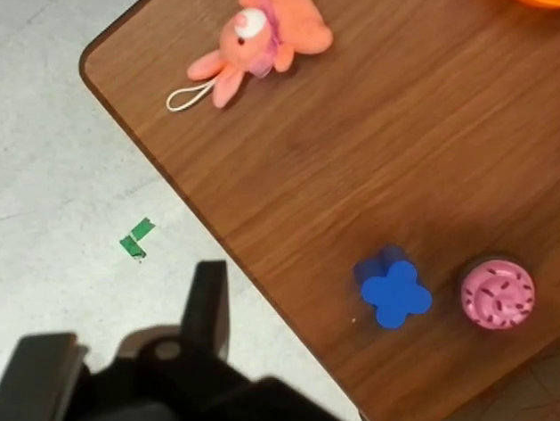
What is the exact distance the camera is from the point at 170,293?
3.920ft

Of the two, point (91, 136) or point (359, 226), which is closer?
point (359, 226)

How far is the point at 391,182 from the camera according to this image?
41.8 centimetres

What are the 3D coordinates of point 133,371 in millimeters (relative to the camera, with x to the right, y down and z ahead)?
(-25, 28, 112)

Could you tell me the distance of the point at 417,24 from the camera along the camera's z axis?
1.297 feet

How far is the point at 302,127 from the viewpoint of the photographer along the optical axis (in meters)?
0.410

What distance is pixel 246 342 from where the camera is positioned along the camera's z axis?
3.966ft

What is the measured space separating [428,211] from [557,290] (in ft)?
0.332

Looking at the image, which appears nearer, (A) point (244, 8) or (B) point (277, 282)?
(A) point (244, 8)

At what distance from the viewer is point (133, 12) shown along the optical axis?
39.5 centimetres

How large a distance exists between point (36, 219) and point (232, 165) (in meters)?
0.854

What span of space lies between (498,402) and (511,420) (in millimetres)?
17

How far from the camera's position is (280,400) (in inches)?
3.67

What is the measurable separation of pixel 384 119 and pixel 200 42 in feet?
0.402

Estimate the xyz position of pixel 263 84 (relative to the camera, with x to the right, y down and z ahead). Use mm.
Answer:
(-10, -78, 405)

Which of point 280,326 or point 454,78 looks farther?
point 280,326

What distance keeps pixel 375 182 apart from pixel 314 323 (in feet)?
0.339

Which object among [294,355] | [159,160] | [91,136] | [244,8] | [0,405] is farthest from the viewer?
[294,355]

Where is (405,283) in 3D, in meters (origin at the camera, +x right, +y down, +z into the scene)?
(0.075, 0.043, 0.389)

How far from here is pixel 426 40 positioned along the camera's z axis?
39.8cm

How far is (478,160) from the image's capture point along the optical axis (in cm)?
41.4

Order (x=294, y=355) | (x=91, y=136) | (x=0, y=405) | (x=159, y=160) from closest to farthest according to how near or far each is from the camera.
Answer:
1. (x=0, y=405)
2. (x=159, y=160)
3. (x=91, y=136)
4. (x=294, y=355)

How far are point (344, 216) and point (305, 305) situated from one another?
0.216ft
